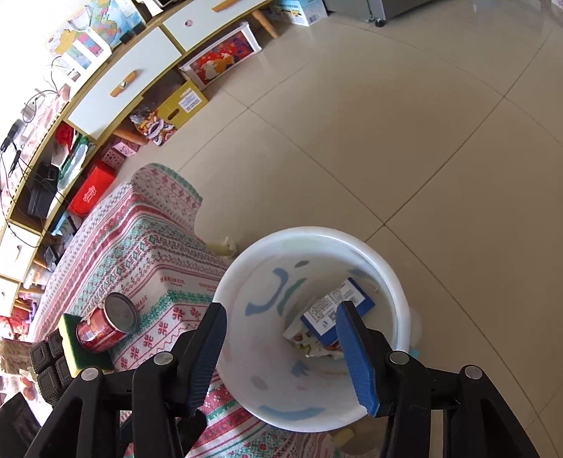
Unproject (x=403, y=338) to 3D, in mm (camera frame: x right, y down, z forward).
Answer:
(96, 80, 182)

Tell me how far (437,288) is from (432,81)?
0.616m

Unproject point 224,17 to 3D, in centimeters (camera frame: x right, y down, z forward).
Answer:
(-22.7, -84.7, 73.1)

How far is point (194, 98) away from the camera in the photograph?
870mm

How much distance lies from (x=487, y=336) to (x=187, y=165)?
0.960 metres

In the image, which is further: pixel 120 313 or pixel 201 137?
pixel 201 137

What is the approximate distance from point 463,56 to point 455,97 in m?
0.269

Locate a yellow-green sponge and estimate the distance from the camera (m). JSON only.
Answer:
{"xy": [75, 344], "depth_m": 0.236}

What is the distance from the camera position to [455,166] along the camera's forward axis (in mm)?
509

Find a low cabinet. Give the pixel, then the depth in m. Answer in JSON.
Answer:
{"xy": [140, 70], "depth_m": 0.716}

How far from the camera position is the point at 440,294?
0.445 meters

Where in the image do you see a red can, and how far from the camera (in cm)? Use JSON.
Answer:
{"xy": [104, 325], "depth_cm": 23.1}

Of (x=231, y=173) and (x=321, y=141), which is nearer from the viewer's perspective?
(x=321, y=141)

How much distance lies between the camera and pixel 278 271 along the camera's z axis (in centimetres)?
31.4

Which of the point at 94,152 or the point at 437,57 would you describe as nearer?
the point at 437,57

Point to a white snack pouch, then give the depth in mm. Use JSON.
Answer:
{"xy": [299, 334], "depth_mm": 362}

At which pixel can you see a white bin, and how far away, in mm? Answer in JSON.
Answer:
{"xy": [391, 278], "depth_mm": 202}

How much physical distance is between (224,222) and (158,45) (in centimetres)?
71.6

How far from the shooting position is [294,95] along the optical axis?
2.491 ft

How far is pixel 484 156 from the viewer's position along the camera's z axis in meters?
0.487

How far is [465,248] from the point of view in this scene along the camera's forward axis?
45.1cm

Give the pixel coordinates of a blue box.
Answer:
(331, 311)

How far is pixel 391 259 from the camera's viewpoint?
503 millimetres
